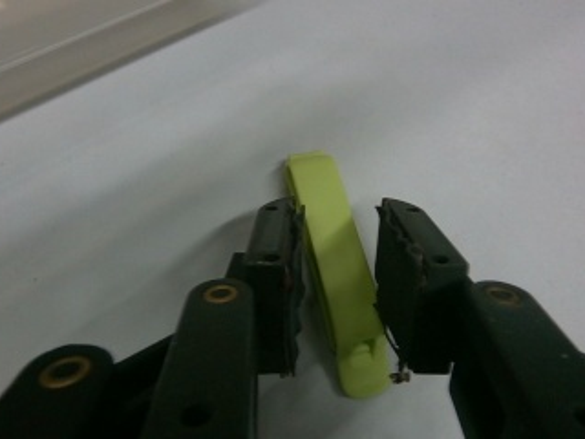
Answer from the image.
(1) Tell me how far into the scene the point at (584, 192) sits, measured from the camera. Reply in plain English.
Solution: The point at (584, 192) is at a depth of 12.9 centimetres.
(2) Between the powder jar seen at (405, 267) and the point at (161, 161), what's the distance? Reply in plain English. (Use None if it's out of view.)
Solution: None
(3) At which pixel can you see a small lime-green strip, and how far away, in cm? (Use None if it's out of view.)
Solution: (335, 266), 8.9 centimetres
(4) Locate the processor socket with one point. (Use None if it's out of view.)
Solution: None
